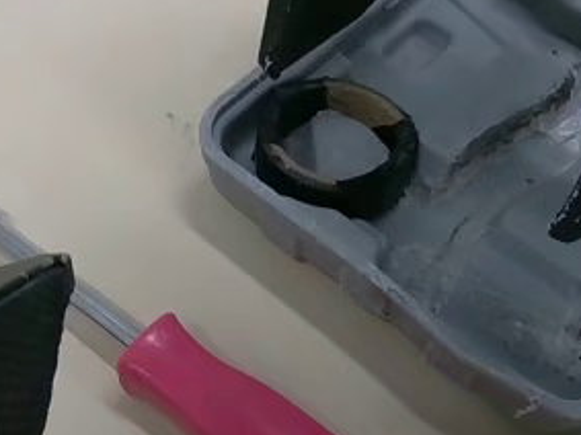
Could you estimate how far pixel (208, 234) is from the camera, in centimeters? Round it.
Estimated at 22 centimeters.
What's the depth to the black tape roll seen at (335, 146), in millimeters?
About 219 millimeters.
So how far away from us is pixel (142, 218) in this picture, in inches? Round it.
Its depth is about 9 inches.
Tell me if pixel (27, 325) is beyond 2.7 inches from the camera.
yes
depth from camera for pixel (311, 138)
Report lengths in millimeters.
I'd say 220 millimeters.
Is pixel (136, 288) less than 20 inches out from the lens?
yes
